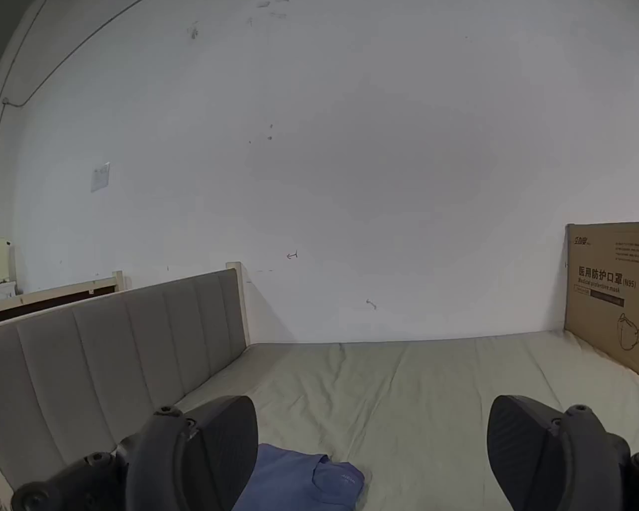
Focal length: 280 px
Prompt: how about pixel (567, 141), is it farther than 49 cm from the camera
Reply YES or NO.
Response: YES.

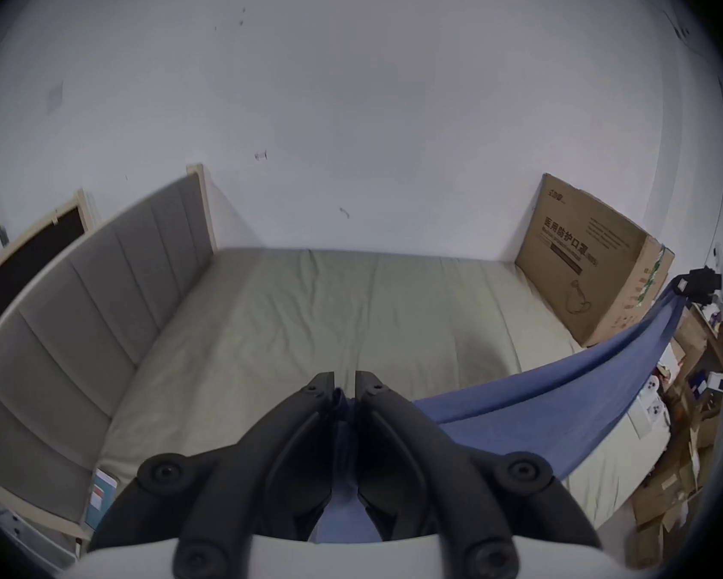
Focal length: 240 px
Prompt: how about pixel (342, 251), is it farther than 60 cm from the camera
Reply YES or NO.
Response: YES.

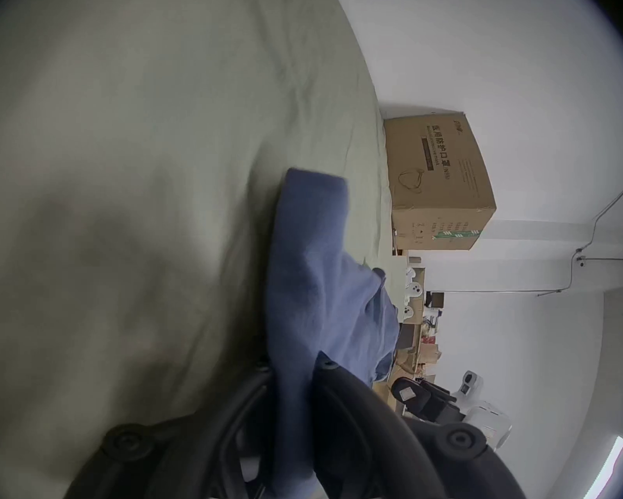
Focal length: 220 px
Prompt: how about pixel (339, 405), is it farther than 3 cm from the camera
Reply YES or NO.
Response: YES.

